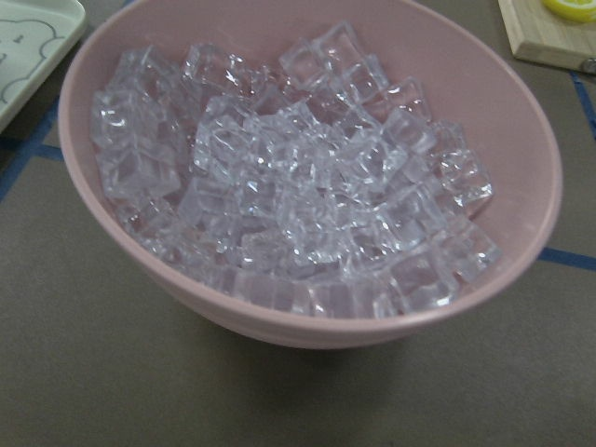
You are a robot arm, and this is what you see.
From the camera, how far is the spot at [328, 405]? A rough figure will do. About 20 cm
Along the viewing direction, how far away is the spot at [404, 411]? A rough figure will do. About 21 cm
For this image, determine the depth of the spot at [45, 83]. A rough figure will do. About 30 cm
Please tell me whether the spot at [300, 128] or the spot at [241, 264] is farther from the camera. The spot at [300, 128]
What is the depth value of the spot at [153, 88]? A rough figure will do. About 20 cm
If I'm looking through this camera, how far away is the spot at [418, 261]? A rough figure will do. About 18 cm
